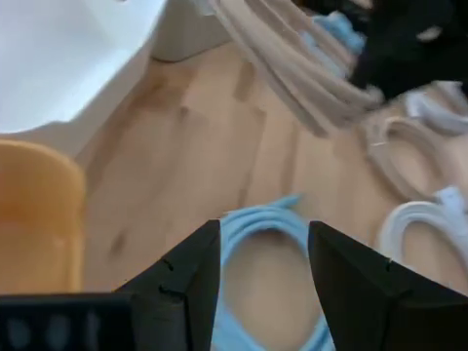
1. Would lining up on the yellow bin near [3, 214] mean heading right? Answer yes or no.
no
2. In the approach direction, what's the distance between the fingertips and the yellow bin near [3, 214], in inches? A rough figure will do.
3in more.
